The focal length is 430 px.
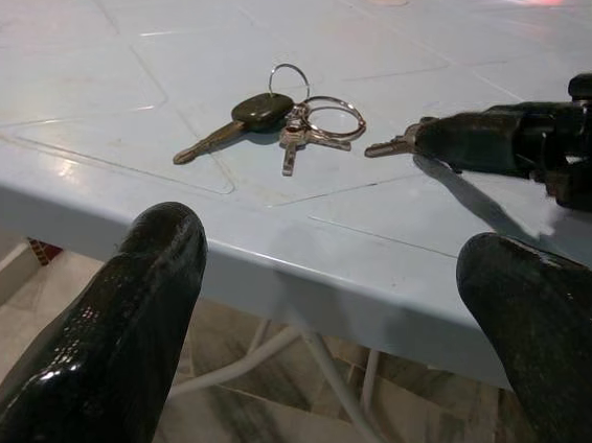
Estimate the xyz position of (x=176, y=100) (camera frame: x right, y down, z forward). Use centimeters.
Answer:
(-7.6, -7.7, 27.1)

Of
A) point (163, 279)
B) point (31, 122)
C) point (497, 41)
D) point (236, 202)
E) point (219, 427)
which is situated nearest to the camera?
point (163, 279)

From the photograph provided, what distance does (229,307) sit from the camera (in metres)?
0.20

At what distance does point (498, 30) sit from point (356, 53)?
164 millimetres

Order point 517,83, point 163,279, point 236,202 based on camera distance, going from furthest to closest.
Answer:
point 517,83 → point 236,202 → point 163,279

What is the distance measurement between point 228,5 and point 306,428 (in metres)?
0.76

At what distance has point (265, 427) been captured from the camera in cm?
83.7

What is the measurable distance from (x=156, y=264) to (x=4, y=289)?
1096 mm

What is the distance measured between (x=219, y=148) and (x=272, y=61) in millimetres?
117

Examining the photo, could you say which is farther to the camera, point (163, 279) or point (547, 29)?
point (547, 29)

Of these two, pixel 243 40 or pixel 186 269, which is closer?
pixel 186 269

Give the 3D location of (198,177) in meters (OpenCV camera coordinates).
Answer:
(-0.050, -0.023, 0.219)

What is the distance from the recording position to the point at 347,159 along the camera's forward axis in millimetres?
234

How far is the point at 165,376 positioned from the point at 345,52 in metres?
0.31

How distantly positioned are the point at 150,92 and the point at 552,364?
271 millimetres

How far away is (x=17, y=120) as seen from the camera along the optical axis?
24.9 cm

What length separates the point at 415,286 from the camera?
0.571 ft

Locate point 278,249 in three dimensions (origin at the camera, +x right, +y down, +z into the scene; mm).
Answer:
(-7, 12, 187)

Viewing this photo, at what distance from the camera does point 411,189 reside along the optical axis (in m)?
0.22

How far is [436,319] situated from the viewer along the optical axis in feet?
0.53

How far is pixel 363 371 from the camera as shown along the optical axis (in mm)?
897

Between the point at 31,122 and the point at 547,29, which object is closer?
the point at 31,122

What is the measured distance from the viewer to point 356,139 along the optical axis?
0.25m
